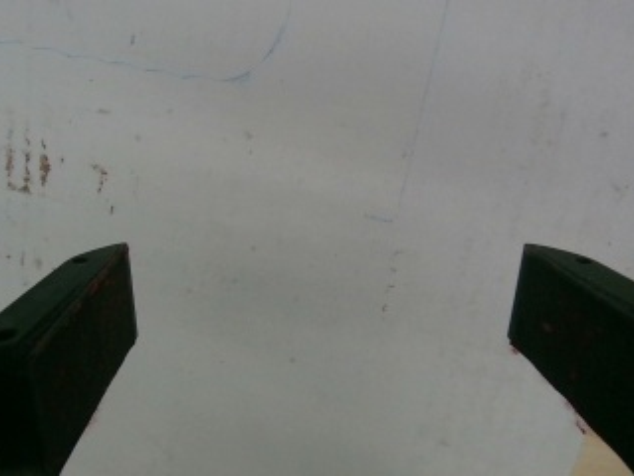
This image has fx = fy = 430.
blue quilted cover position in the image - Not visible
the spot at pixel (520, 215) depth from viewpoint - 0.21 meters
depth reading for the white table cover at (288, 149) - 0.21 meters
